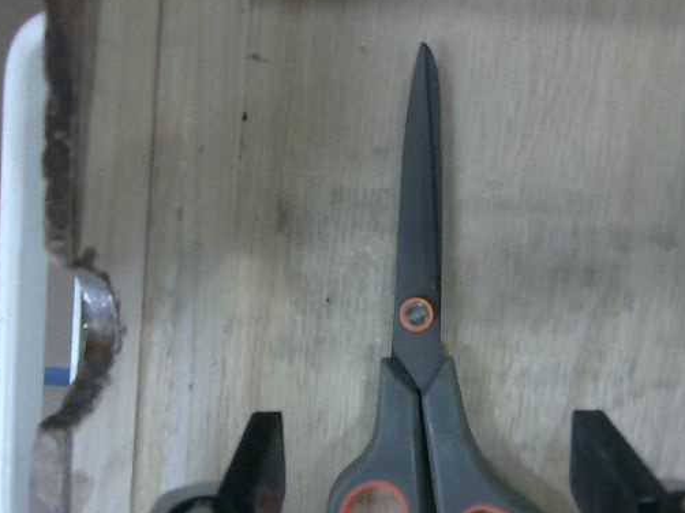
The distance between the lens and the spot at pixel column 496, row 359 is 19.4 centimetres.
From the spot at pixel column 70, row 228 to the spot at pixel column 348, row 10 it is 10.5 centimetres.
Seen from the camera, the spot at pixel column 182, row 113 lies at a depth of 16.8 centimetres.
